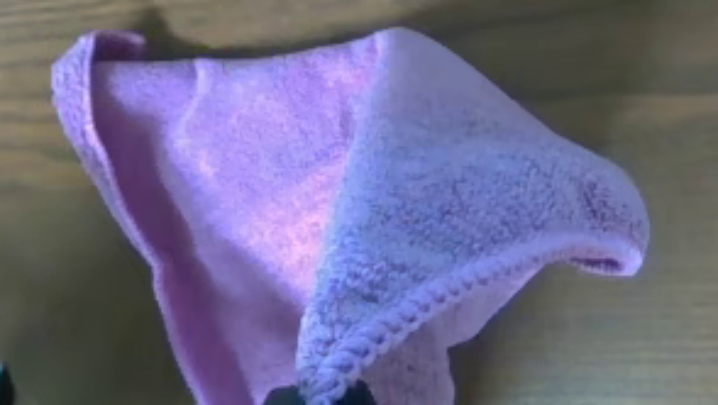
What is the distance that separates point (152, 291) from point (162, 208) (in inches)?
1.51

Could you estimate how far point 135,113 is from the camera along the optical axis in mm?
334

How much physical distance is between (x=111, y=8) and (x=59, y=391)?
0.578 ft

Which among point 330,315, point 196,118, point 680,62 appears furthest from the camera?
point 196,118

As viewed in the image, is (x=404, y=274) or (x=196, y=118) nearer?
(x=404, y=274)

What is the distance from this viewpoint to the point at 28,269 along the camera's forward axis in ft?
1.193

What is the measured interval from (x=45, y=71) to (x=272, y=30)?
0.392 ft

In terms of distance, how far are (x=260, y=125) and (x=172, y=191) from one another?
49 mm

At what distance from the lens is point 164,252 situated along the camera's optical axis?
0.324 meters

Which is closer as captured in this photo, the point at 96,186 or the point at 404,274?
the point at 404,274

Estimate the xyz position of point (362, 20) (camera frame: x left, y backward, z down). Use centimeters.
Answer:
(-0.1, -31.3, -7.3)

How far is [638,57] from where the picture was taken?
280mm

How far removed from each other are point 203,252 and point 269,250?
0.099ft

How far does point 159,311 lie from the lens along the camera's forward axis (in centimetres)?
33.9

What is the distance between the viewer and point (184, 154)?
1.076 feet

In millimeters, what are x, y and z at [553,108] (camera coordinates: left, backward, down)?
(-69, -289, -34)

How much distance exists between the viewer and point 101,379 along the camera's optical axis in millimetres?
348

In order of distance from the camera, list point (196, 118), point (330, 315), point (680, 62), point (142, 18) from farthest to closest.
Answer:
point (142, 18) → point (196, 118) → point (680, 62) → point (330, 315)

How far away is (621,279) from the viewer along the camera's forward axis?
0.281 meters

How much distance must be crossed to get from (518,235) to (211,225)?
0.719 feet

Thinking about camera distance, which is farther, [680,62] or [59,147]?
[59,147]

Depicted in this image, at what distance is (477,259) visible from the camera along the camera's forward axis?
0.378ft

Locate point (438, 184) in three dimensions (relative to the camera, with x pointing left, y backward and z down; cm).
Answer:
(-1.3, -13.0, -0.3)
